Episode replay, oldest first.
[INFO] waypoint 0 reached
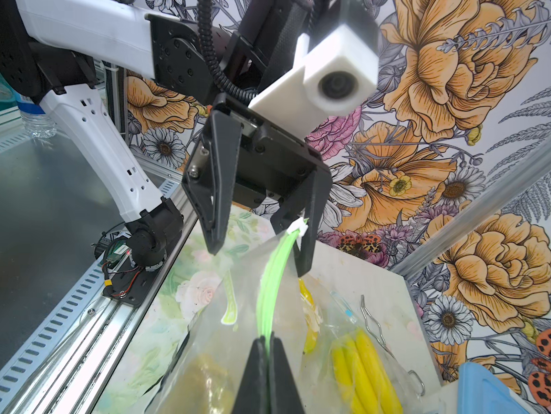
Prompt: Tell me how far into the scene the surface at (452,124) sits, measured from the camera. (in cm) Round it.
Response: The depth is 56 centimeters.

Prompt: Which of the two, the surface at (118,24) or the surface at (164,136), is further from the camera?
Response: The surface at (164,136) is deeper.

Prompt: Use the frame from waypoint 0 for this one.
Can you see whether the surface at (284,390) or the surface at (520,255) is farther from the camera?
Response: The surface at (520,255) is further.

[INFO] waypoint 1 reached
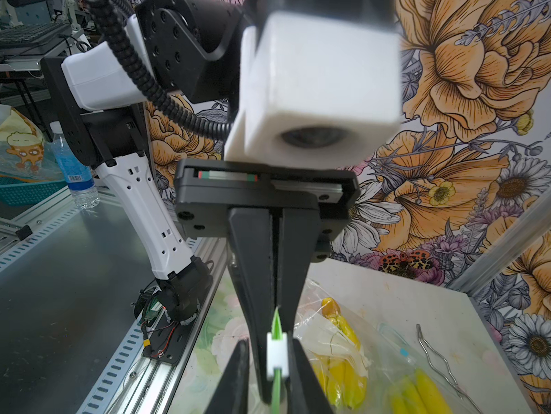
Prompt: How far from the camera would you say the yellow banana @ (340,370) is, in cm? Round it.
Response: 42 centimeters from the camera.

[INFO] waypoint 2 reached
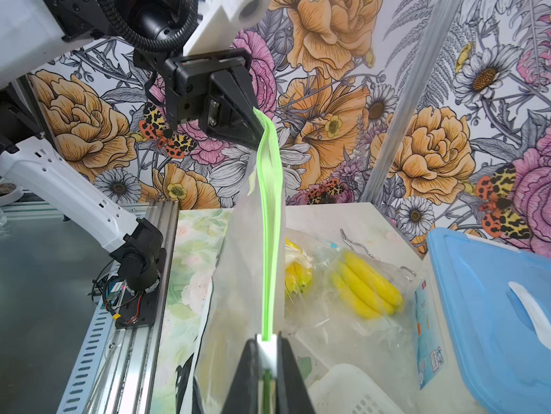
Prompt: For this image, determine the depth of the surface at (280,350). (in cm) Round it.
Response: It's about 8 centimeters away.

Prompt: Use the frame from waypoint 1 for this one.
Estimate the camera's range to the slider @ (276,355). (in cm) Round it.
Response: Roughly 9 centimeters from the viewpoint.

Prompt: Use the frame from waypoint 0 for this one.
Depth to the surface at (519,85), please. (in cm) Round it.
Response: Roughly 50 centimeters.

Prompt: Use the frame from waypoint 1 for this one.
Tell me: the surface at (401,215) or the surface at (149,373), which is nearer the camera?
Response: The nearer one is the surface at (149,373).

